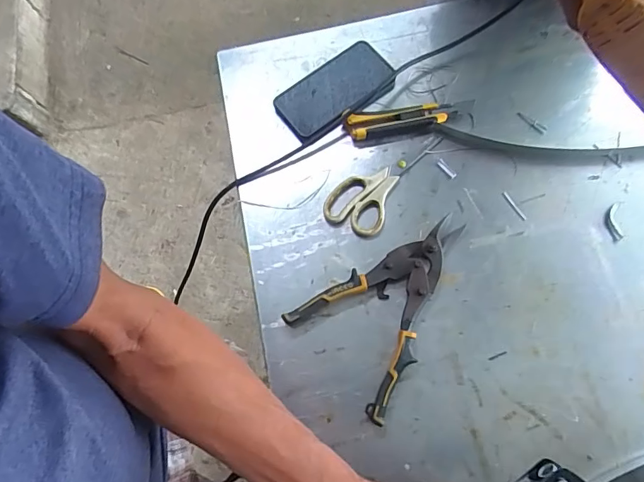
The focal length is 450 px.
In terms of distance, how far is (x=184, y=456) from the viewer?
0.488 m

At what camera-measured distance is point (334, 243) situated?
1.865 ft

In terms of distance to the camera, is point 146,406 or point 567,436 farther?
point 567,436

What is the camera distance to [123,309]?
1.076 ft

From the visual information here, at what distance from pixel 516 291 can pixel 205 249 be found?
1.042 metres

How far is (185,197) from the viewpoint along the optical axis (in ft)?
4.760

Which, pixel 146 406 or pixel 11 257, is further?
pixel 146 406

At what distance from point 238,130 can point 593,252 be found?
0.487 meters

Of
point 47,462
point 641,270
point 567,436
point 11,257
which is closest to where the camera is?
point 11,257

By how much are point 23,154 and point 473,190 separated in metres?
0.484

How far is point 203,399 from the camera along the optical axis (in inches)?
13.62

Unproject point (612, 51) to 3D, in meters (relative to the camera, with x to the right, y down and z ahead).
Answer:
(0.246, -0.160, 0.379)

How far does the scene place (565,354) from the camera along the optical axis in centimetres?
51.0

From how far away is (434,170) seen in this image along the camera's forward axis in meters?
0.588

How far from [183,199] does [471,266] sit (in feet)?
3.656

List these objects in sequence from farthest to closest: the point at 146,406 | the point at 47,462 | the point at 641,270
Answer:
the point at 641,270 > the point at 146,406 > the point at 47,462

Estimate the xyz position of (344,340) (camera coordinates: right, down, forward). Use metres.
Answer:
(0.026, 0.118, 0.527)

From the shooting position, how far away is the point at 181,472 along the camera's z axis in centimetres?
48.1

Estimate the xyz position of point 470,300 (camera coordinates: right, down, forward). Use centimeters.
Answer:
(17.6, 7.1, 53.3)

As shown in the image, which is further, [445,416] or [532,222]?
[532,222]

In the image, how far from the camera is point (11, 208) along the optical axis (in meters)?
0.227

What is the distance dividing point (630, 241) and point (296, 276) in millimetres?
407

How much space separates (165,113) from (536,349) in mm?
1426
